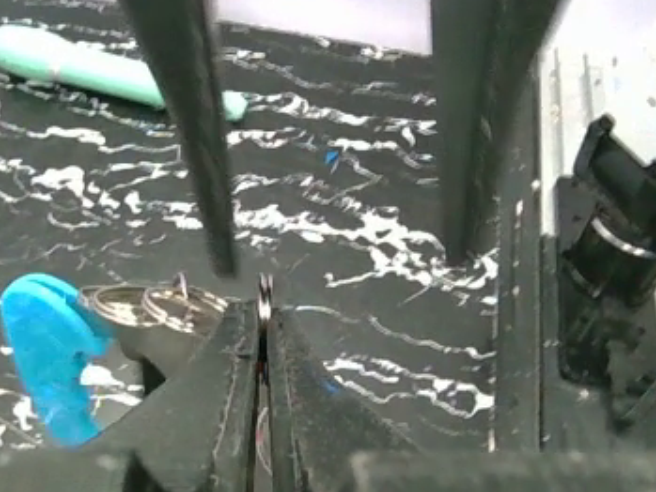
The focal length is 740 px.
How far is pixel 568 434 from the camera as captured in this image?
485 mm

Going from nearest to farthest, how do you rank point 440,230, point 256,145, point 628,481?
point 628,481 → point 440,230 → point 256,145

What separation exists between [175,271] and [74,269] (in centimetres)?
7.3

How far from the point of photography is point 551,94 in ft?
2.361

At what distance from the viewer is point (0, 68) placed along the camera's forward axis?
663mm

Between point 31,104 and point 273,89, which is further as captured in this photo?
point 273,89

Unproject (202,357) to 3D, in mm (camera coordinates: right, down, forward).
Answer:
(-19, 17, 110)

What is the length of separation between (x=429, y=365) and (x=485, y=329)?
54 mm

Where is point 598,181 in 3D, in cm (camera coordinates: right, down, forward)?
(17.3, -4.2, 48.5)

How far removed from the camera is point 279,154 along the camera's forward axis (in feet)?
2.051

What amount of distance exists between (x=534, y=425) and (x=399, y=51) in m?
0.405

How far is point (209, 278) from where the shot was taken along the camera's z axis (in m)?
0.530

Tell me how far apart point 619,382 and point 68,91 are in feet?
1.671

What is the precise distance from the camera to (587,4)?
72.3 centimetres

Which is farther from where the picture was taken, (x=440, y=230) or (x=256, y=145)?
(x=256, y=145)

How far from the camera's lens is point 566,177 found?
63.8cm

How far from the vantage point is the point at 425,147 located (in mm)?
651

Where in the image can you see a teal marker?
[108, 70]
